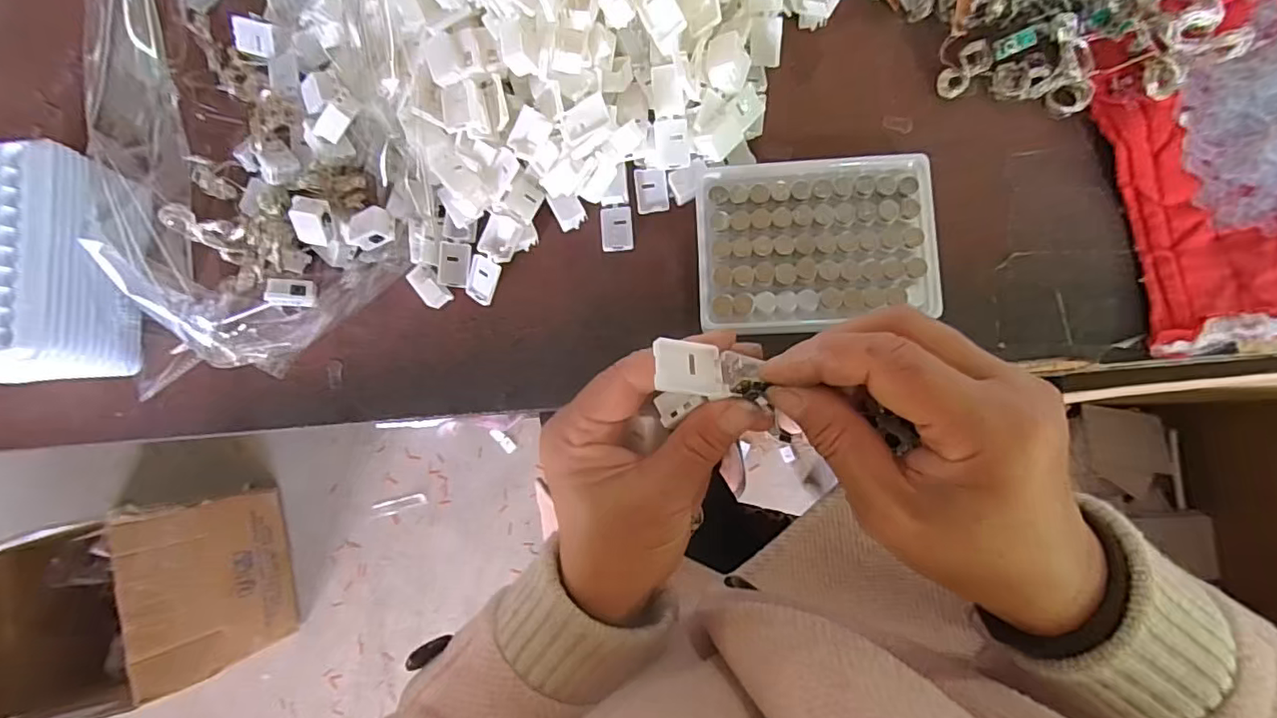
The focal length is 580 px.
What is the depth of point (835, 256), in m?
0.323
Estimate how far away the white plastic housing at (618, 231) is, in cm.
36.3
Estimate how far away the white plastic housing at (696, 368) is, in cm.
21.5
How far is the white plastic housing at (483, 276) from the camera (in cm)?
36.2
